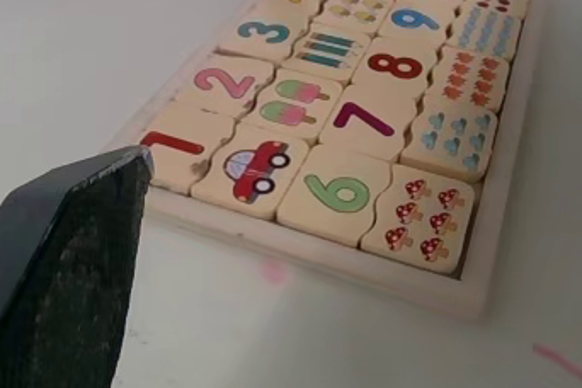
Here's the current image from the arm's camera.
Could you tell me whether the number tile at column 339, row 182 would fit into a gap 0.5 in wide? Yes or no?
No.
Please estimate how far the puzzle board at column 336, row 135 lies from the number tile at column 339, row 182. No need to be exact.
Around 0.02 m.
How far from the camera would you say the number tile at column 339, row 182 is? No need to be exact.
Around 0.21 m.
